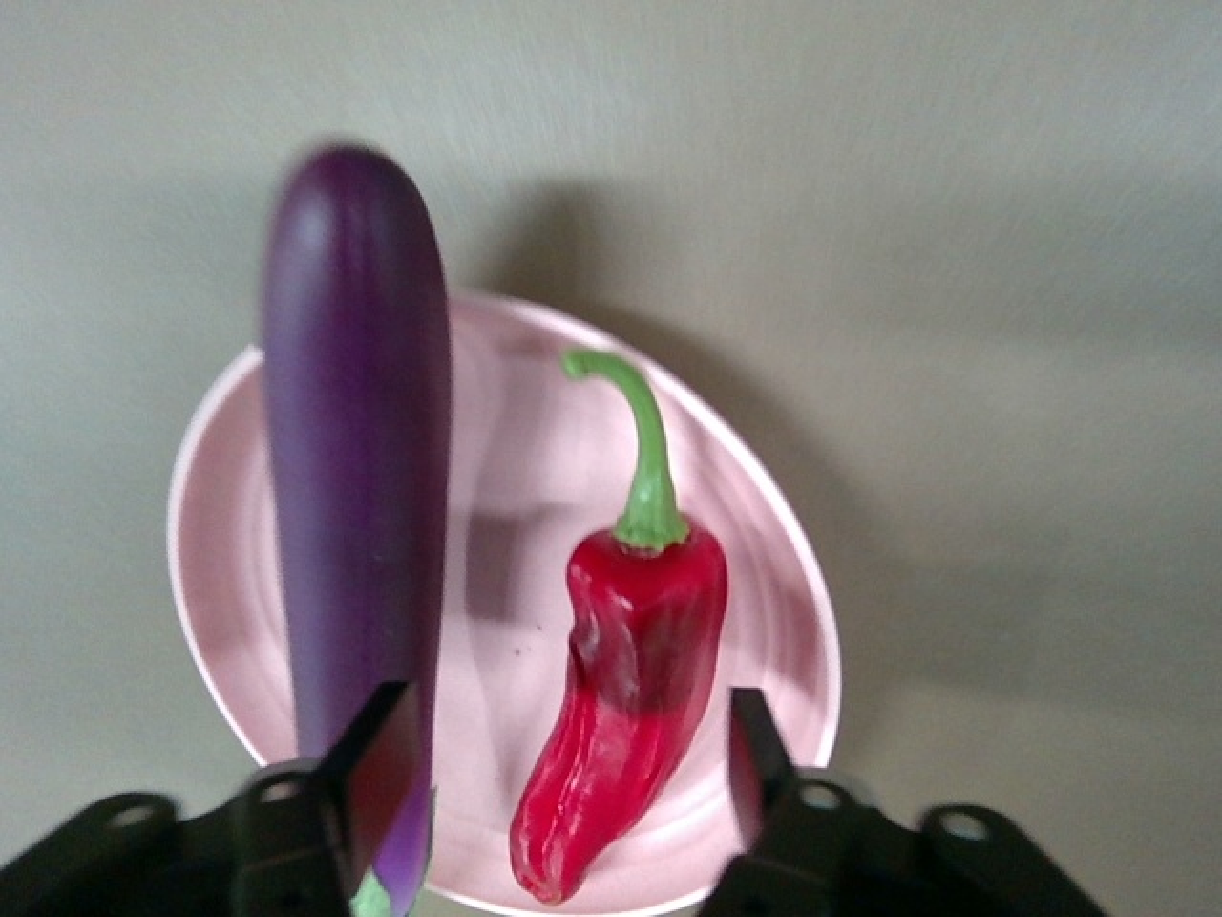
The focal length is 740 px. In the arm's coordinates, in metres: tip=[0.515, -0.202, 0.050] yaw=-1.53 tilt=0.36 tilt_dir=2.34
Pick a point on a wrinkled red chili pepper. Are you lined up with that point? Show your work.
Wrinkled red chili pepper: at (629, 711)
Spot straight below the gripper: (590, 706)
Gap right in the image ≈ 0.010 m
Gap up in the image ≈ 0.002 m
Image right, in the arm's axes = (cos(yaw), sin(yaw)) = (cos(-1.53), sin(-1.53)) = (0.041, -0.999)
Image up, in the arm's axes = (-sin(yaw), cos(yaw)) = (0.999, 0.041)
Move = gap right * image right + gap up * image up = 0.010 * (0.041, -0.999) + 0.002 * (0.999, 0.041) = (0.002, -0.010) m
Target = tip + move = (0.515, -0.202) + (0.002, -0.010) = (0.517, -0.212) m
Distance to move = sqrt(0.002^2 + (-0.010)^2) = 0.010 m
Lined up (within 0.02 m)? 0.010 < 0.02, so yes
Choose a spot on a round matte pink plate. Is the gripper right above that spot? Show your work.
Round matte pink plate: at (774, 574)
Spot straight below the gripper: (590, 706)
Gap right in the image ≈ 0.040 m
Gap up in the image ≈ 0.029 m
Image right, in the arm's axes = (cos(yaw), sin(yaw)) = (cos(-1.53), sin(-1.53)) = (0.041, -0.999)
Image up, in the arm's axes = (-sin(yaw), cos(yaw)) = (0.999, 0.041)
Move = gap right * image right + gap up * image up = 0.040 * (0.041, -0.999) + 0.029 * (0.999, 0.041) = (0.031, -0.039) m
Target = tip + move = (0.515, -0.202) + (0.031, -0.039) = (0.546, -0.241) m
Distance to move = sqrt(0.031^2 + (-0.039)^2) = 0.050 m
Lined up (within 0.02 m)? 0.050 >= 0.02, so no
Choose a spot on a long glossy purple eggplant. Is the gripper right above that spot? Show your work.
Long glossy purple eggplant: at (354, 480)
Spot straight below the gripper: (590, 706)
Gap right in the image ≈ -0.041 m
Gap up in the image ≈ 0.062 m
Image right, in the arm's axes = (cos(yaw), sin(yaw)) = (cos(-1.53), sin(-1.53)) = (0.041, -0.999)
Image up, in the arm's axes = (-sin(yaw), cos(yaw)) = (0.999, 0.041)
Move = gap right * image right + gap up * image up = -0.041 * (0.041, -0.999) + 0.062 * (0.999, 0.041) = (0.060, 0.044) m
Target = tip + move = (0.515, -0.202) + (0.060, 0.044) = (0.575, -0.158) m
Distance to move = sqrt(0.060^2 + 0.044^2) = 0.074 m
Lined up (within 0.02 m)? 0.074 >= 0.02, so no
